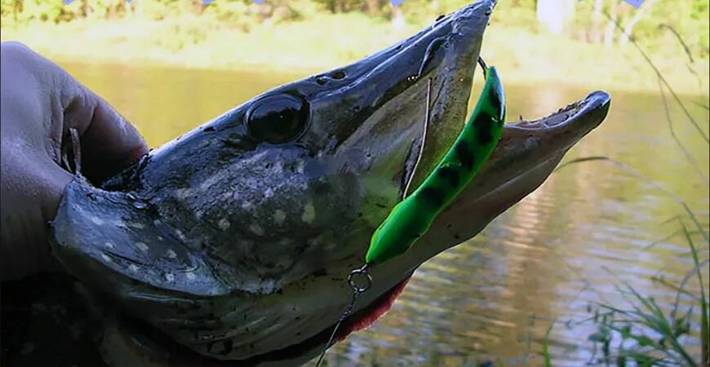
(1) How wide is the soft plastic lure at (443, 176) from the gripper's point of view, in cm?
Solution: 1.3 cm
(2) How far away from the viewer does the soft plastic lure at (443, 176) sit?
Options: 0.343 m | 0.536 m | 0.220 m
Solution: 0.536 m
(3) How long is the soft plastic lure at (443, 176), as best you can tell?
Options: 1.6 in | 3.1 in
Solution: 3.1 in
